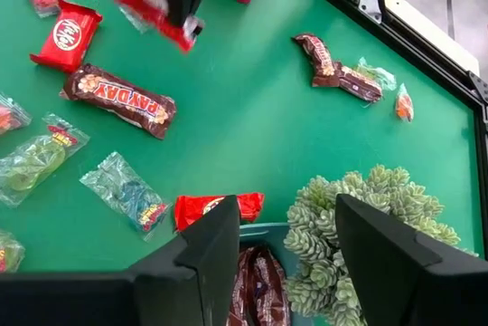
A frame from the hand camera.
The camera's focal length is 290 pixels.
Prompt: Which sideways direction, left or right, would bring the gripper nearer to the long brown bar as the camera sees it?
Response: Left

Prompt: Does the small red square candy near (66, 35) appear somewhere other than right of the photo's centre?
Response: Yes

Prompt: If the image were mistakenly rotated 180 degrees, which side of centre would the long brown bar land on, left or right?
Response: Right

